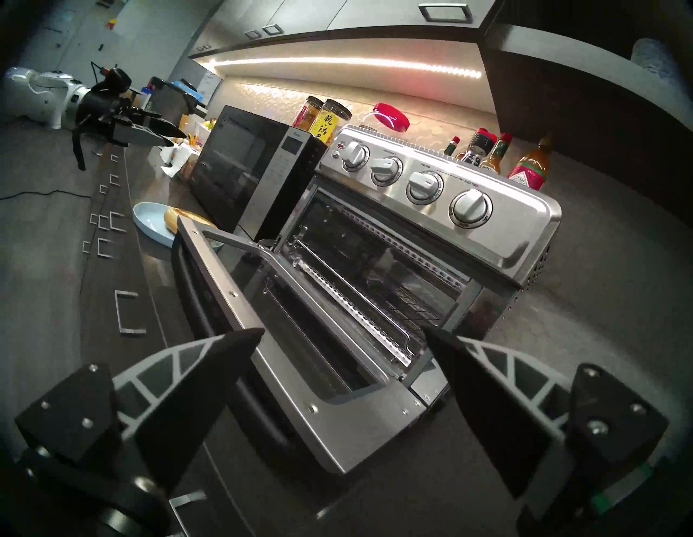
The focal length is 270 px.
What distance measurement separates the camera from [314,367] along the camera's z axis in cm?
37.2

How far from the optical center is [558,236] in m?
0.547

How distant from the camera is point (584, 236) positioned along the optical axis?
512 mm

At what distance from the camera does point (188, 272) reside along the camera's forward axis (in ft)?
1.087

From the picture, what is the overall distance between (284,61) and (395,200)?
1180mm

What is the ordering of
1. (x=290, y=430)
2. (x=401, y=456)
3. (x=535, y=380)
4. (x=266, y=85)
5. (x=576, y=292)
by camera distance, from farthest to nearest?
(x=266, y=85), (x=576, y=292), (x=401, y=456), (x=290, y=430), (x=535, y=380)

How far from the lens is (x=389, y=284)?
0.370 m

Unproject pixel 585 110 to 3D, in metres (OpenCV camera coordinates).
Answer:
(0.451, -0.282, 0.382)

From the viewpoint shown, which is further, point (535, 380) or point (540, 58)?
point (540, 58)

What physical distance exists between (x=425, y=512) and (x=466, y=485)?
105 mm

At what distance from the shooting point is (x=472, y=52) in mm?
465

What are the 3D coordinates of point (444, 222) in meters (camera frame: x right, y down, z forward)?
(0.129, -0.051, 0.326)

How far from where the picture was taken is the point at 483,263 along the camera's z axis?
292 mm

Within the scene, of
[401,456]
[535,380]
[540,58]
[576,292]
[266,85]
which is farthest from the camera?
[266,85]

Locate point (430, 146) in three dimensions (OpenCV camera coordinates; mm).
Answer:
(269, -355, 779)

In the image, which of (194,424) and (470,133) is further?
(470,133)

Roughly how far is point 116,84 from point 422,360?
59.9 cm

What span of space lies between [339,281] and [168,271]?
0.865 ft

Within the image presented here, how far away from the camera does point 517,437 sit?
0.194ft

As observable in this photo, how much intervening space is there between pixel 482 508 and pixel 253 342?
38.3cm

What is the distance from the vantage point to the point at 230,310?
25.1 cm

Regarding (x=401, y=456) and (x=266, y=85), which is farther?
(x=266, y=85)

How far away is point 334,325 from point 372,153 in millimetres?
277
